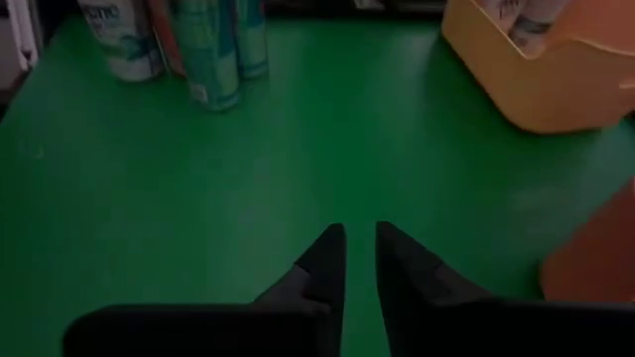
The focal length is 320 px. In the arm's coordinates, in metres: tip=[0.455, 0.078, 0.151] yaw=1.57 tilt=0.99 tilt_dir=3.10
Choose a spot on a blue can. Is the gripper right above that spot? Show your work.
Blue can: at (256, 34)
Going straight down, the gripper lands at: (324, 329)
Gap right in the picture ≈ -0.076 m
Gap up in the picture ≈ 0.281 m
Picture right, in the arm's axes = (cos(yaw), sin(yaw)) = (cos(1.57), sin(1.57)) = (0.001, 1.000)
Picture up, in the arm's axes = (-sin(yaw), cos(yaw)) = (-1.000, 0.001)
Move = gap right × picture right + gap up × picture up = -0.076 × (0.001, 1.000) + 0.281 × (-1.000, 0.001) = (-0.281, -0.076) m
Target = tip + move = (0.455, 0.078) + (-0.281, -0.076) = (0.174, 0.002) m
Length of the move = √((-0.281)² + (-0.076)²) = 0.291 m
Lined up (within 0.02 m)? 0.291 ≥ 0.02, so no
